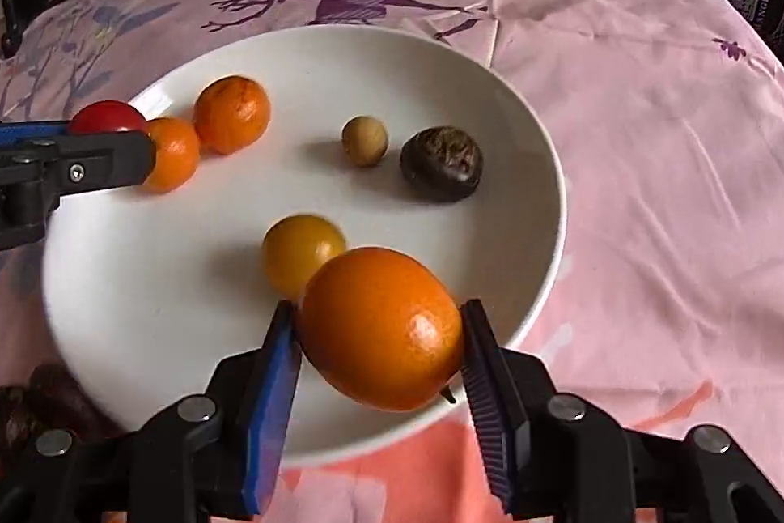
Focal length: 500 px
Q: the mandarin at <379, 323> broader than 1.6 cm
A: Yes.
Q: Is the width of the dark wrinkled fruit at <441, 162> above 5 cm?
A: No.
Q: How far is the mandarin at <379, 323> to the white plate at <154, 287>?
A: 16.4 cm.
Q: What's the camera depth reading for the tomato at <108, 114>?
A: 16.1 cm.
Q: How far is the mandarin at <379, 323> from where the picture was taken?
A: 10.2 cm.
